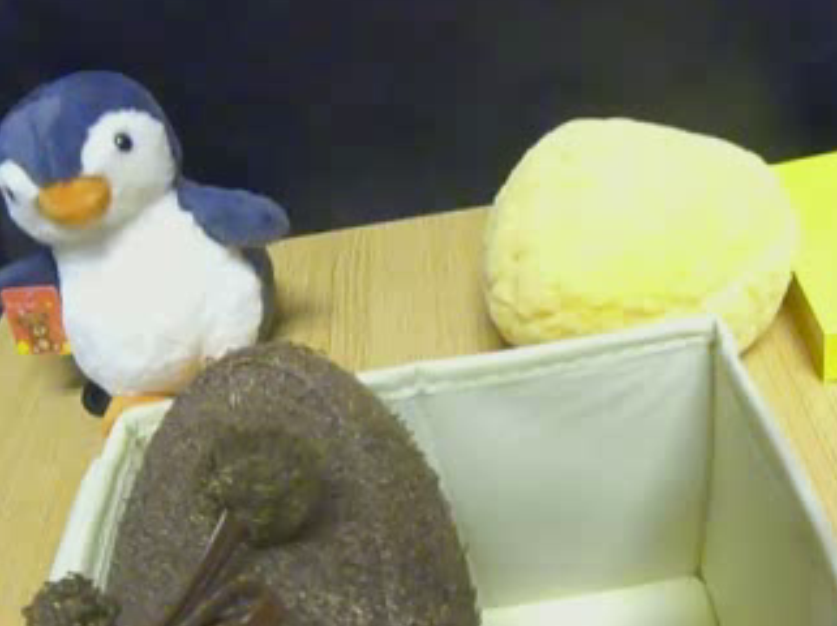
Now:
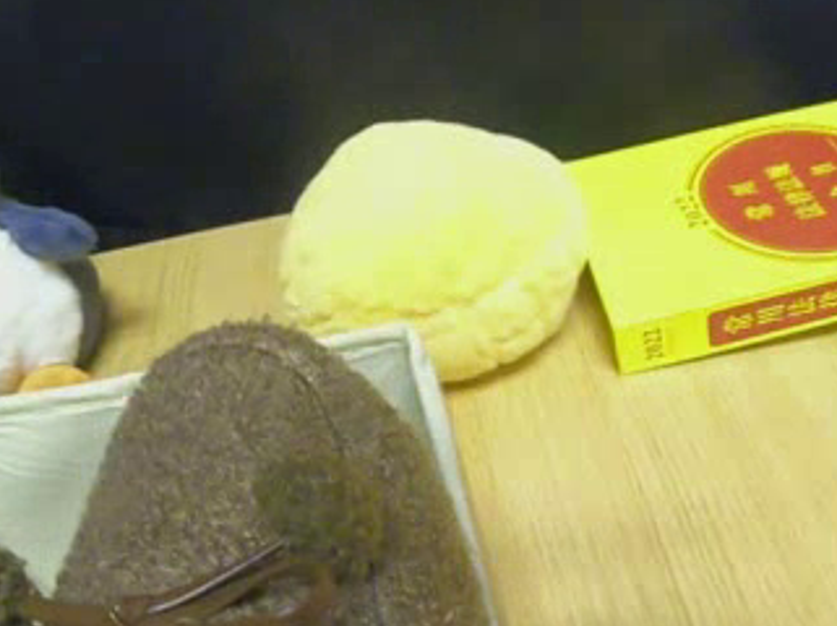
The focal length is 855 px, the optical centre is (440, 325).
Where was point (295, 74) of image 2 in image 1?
[471, 66]
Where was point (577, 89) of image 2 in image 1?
[758, 94]
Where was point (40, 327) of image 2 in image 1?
[223, 315]
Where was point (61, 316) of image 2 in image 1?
[244, 305]
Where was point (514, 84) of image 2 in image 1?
[695, 86]
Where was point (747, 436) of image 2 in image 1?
out of view
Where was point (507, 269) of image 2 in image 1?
[730, 271]
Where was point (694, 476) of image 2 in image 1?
out of view
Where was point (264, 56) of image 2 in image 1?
[441, 48]
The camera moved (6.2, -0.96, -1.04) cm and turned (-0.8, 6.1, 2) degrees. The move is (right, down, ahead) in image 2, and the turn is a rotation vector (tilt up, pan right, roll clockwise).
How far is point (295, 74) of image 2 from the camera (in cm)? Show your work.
In image 1: (471, 66)
Lens distortion: too large to triangulate
Depth ≈ 63.1 cm
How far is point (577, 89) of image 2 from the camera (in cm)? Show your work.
In image 1: (758, 94)
Lens distortion: too large to triangulate
Depth ≈ 65.6 cm
